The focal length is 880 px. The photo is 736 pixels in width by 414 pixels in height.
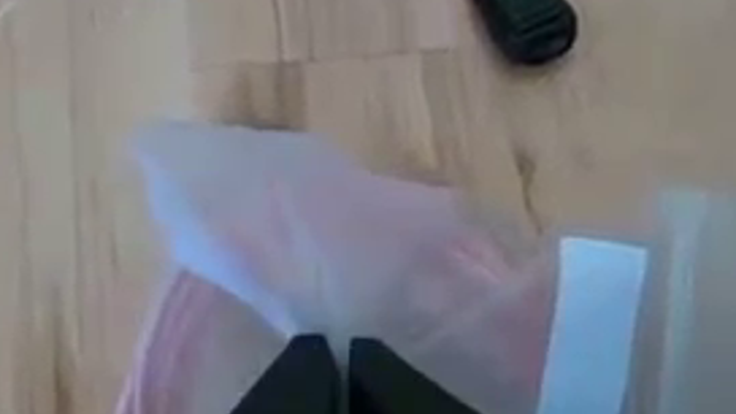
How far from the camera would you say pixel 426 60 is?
5.53 inches

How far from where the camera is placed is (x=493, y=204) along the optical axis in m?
0.135

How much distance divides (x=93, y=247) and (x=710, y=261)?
0.091 meters

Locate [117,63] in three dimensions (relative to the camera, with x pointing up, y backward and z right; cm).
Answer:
(2.3, -13.7, -4.0)

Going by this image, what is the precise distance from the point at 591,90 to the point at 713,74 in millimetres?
19

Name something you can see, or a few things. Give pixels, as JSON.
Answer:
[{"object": "clear plastic bag", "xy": [317, 271]}]

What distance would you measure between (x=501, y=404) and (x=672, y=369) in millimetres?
29

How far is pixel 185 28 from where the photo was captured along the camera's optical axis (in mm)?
139

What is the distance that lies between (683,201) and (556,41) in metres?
0.031

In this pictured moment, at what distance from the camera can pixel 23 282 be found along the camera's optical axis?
0.127m

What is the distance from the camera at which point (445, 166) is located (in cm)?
13.6

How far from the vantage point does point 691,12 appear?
14.6 cm

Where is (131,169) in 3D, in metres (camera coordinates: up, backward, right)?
(0.006, -0.133, -0.037)

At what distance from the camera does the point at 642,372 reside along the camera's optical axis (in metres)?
0.130

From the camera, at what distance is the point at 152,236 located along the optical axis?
13.0 cm
